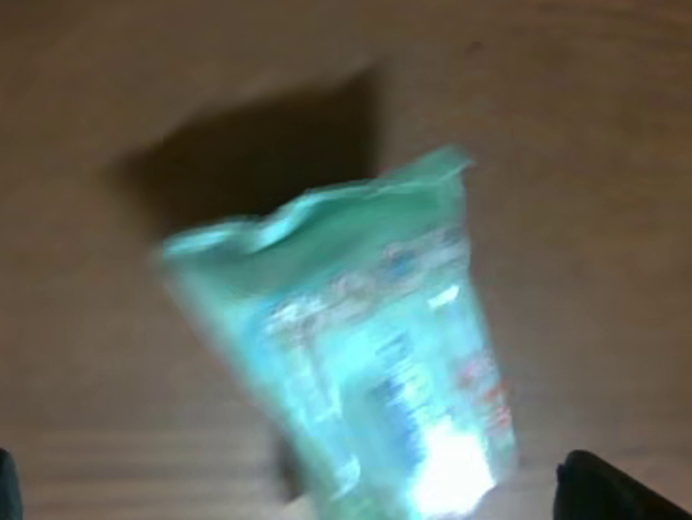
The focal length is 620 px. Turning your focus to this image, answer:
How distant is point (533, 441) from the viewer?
252mm

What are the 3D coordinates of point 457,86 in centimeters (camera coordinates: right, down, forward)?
(3.4, -5.4, 19.5)

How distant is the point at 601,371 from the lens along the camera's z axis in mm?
255

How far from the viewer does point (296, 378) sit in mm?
155

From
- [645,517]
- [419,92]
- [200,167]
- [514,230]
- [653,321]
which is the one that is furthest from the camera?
[653,321]

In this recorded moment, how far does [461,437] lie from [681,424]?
16.0 centimetres

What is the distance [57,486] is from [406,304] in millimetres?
120

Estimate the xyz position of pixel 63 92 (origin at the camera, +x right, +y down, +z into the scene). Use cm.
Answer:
(-7.3, -4.3, 15.1)

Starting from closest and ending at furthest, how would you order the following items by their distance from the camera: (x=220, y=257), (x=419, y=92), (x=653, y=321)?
(x=220, y=257) → (x=419, y=92) → (x=653, y=321)

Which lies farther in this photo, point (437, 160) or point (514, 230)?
point (514, 230)

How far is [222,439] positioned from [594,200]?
15.4 cm

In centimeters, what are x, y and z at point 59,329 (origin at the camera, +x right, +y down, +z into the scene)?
(-8.1, 2.0, 16.7)

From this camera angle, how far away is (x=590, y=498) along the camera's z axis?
0.291ft

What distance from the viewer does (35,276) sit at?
160 millimetres

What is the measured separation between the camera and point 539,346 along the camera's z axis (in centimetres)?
23.9

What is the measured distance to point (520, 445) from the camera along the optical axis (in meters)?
0.250

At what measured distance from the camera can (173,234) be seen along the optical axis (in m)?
0.172

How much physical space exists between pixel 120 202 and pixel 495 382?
150 millimetres

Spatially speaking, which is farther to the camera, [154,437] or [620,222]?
[620,222]

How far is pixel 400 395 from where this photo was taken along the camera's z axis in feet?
0.537

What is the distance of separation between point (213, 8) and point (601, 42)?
0.130m

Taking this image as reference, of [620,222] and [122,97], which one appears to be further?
[620,222]

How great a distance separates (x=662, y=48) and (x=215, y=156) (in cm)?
15.9
